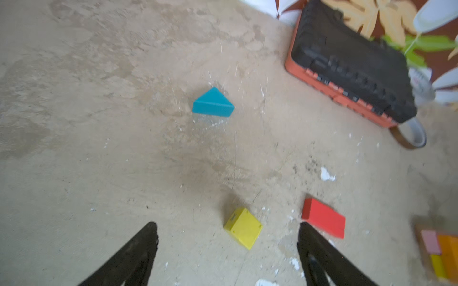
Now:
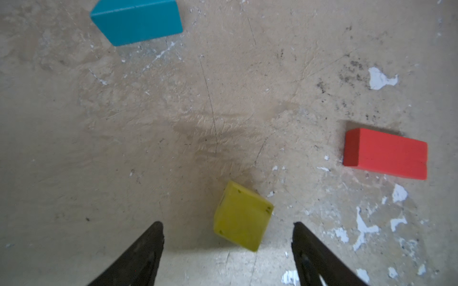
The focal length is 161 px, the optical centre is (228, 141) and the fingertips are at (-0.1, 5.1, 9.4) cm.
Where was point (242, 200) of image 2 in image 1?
[247, 217]
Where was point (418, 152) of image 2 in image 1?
[341, 222]
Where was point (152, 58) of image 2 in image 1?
[209, 125]
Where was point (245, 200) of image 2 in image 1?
[249, 217]
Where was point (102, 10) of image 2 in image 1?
[200, 100]
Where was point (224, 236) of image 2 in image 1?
[234, 234]
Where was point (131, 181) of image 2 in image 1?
[180, 190]
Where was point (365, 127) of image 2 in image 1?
[315, 199]
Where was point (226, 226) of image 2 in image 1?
[237, 228]
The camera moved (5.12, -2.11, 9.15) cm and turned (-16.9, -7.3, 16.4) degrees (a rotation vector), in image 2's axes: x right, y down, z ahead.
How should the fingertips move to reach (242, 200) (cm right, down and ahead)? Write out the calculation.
Match in image 1: (247, 217)
Lens distortion: small, but non-square pixels can throw off triangulation
Depth ≈ 9.9 cm
Right of the camera ≈ 0.9 cm
Down from the camera ≈ 3.4 cm
Offset = (right, down, depth) - fingertips = (0.9, 3.4, 9.9) - (-0.1, 5.1, 9.4) = (1.0, -1.7, 0.5) cm
Between the fingers? maybe
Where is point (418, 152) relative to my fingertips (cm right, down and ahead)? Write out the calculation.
Match in image 1: (341, 222)
Lens distortion: small
With the camera's turn undone = (341, 222) rotated by (16.9, 7.3, -16.4) degrees = (377, 137)
Shift in x = 377 - 418 = -41 px
Pixels from centre = 377 - 228 = 149 px
Depth = (focal length * move right - pixels from centre * move ahead) / shift = (161 * 5.12 - 149 * 9.15) / (-41) = (824.32 - 1363.35) / (-41) = -539.03 / (-41) = 13.1 cm
Right of the camera = (x - centre x) * depth / focal length = (418 - 228) * 13.1 / 161 = 15.5 cm
Down from the camera = (y - centre y) * depth / focal length = (152 - 141) * 13.1 / 161 = 0.9 cm
Offset = (right, down, depth) - fingertips = (15.5, 0.9, 13.1) - (-0.1, 5.1, 9.4) = (15.6, -4.2, 3.7) cm
Between the fingers? no
